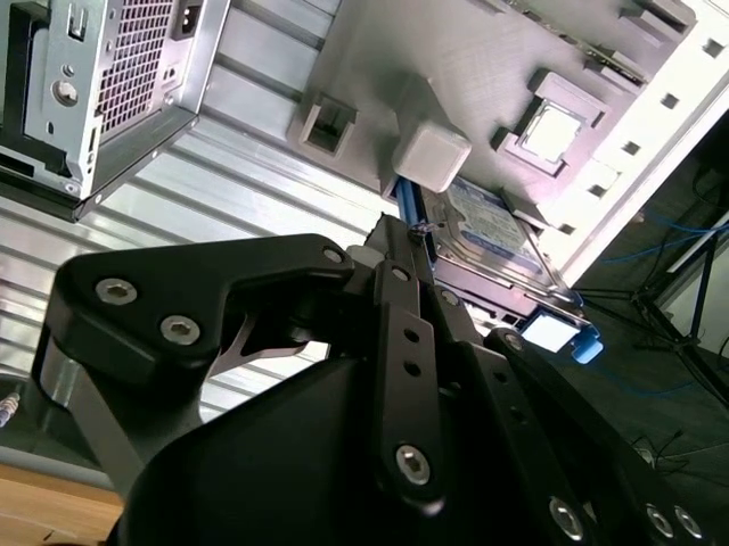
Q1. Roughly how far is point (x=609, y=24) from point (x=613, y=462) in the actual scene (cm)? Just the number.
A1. 31.2

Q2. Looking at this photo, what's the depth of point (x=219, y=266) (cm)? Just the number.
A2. 9.1

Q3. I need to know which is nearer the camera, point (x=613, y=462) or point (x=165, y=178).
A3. point (x=613, y=462)

